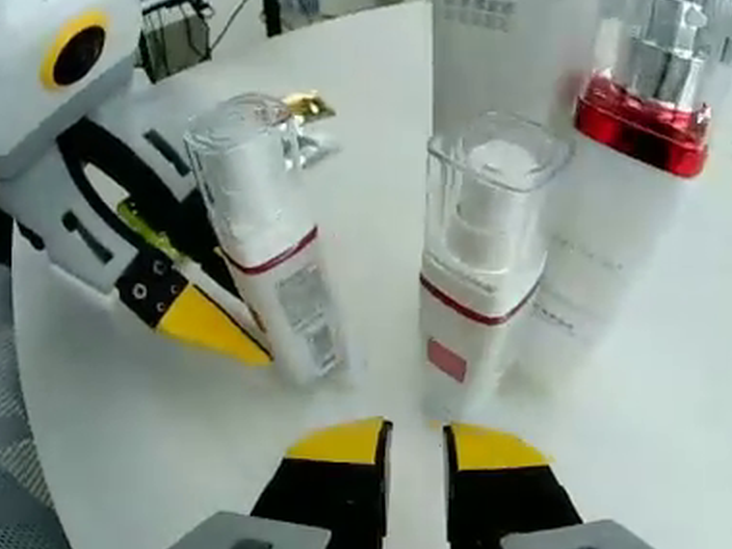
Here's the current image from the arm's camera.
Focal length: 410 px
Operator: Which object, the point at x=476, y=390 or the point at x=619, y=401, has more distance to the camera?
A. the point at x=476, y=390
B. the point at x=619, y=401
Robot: B
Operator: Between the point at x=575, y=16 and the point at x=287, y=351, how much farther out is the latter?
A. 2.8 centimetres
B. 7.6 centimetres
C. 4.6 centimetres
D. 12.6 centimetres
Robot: B
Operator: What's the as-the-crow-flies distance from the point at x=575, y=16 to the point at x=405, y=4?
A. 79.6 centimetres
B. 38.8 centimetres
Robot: A
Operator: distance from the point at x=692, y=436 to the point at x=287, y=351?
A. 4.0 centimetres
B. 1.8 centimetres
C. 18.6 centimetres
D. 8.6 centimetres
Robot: C
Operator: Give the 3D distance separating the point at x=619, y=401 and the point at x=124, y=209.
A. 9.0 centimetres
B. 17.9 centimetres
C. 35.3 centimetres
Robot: C
